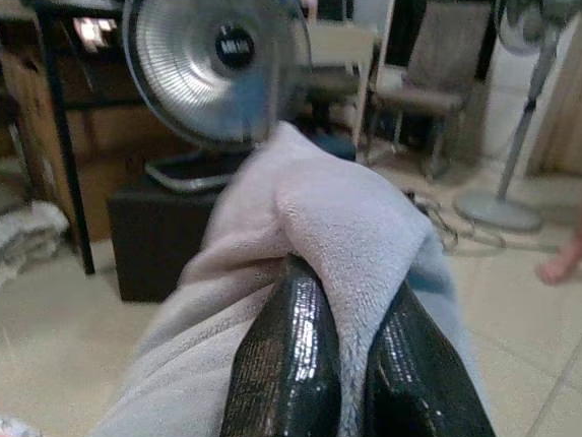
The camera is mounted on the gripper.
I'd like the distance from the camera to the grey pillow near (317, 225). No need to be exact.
approximately 3 in
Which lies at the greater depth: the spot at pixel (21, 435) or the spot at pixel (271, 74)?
the spot at pixel (271, 74)
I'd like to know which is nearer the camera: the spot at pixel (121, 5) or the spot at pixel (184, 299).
the spot at pixel (184, 299)
